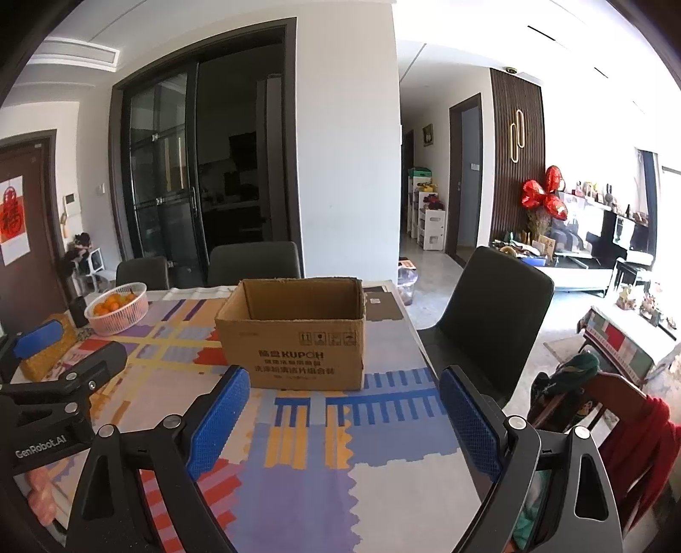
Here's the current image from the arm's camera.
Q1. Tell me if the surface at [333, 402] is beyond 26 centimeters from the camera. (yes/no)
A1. yes

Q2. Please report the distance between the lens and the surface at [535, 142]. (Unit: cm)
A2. ~179 centimeters

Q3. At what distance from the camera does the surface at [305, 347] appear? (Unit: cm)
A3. ~38 centimeters

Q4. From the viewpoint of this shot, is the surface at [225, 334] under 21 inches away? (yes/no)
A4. yes

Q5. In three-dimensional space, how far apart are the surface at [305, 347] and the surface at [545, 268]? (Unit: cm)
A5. ~273 centimeters

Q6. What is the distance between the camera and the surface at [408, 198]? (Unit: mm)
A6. ~4143 millimeters

